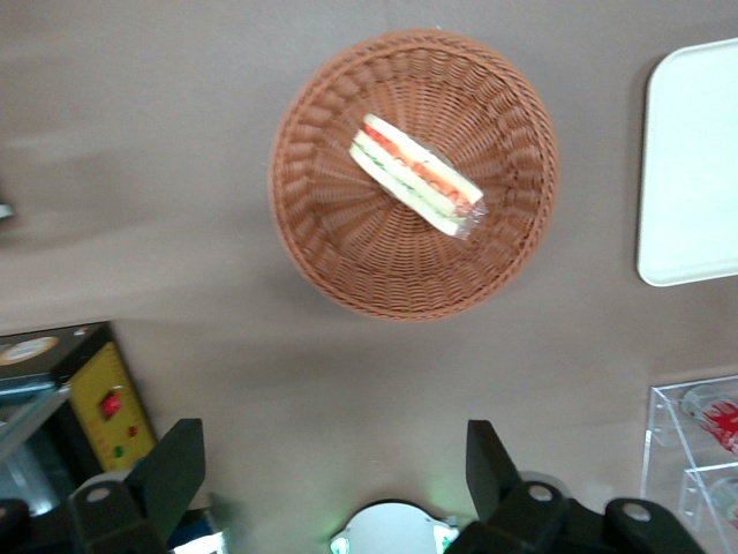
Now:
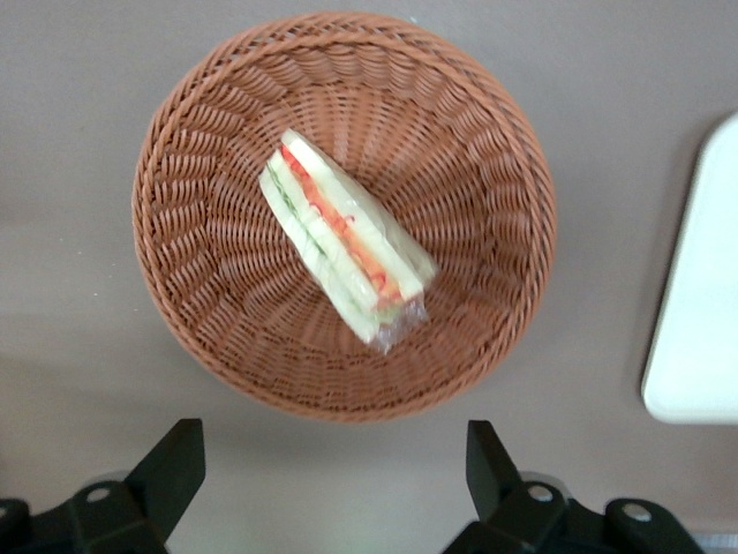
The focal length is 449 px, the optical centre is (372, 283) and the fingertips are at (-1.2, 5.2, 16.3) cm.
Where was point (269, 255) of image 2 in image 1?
[357, 208]
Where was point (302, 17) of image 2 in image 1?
[374, 38]
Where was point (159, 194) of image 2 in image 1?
[286, 172]
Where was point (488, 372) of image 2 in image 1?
[525, 263]
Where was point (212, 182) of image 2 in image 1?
[312, 161]
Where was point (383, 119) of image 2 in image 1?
[427, 97]
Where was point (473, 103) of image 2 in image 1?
[490, 76]
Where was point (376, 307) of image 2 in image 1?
[455, 211]
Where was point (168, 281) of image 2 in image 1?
[293, 234]
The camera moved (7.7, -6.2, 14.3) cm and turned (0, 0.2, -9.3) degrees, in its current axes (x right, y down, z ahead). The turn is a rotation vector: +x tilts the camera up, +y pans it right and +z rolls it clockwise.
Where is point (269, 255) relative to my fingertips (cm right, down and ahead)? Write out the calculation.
In image 1: (357, 208)
Lens distortion: small
Corrected for the turn = (357, 208) rotated by (0, -0.2, 9.3) degrees = (368, 206)
Disparity in x = 368 - 269 = 99 px
Pixels from centre = 368 - 372 = -4 px
Depth = (focal length * move right - pixels from centre * move ahead) / disparity = (449 * 7.7 - (-4) * 14.3) / 99 = (3457.3 - (-57.2)) / 99 = 3514.5 / 99 = 35.5 cm
Right of the camera = (x - centre x) * depth / focal length = (269 - 372) * 35.5 / 449 = -8.1 cm
Down from the camera = (y - centre y) * depth / focal length = (255 - 283) * 35.5 / 449 = -2.2 cm
From the fingertips = (right, down, depth) - fingertips = (-8.1, -2.2, 35.5) - (-1.2, 5.2, 16.3) = (-6.9, -7.4, 19.2) cm
Is that point where the fingertips would close? no
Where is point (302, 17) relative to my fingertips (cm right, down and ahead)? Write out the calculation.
In image 1: (374, 38)
Lens distortion: small
Corrected for the turn = (374, 38) rotated by (0, -0.2, 9.3) degrees = (412, 41)
Disparity in x = 412 - 302 = 110 px
Pixels from centre = 412 - 372 = 40 px
Depth = (focal length * move right - pixels from centre * move ahead) / disparity = (449 * 7.7 - 40 * 14.3) / 110 = (3457.3 - 572) / 110 = 2885.3 / 110 = 26.2 cm
Right of the camera = (x - centre x) * depth / focal length = (302 - 372) * 26.2 / 449 = -4.1 cm
Down from the camera = (y - centre y) * depth / focal length = (17 - 283) * 26.2 / 449 = -15.5 cm
From the fingertips = (right, down, depth) - fingertips = (-4.1, -15.5, 26.2) - (-1.2, 5.2, 16.3) = (-2.9, -20.7, 9.9) cm
Is that point where the fingertips would close? no
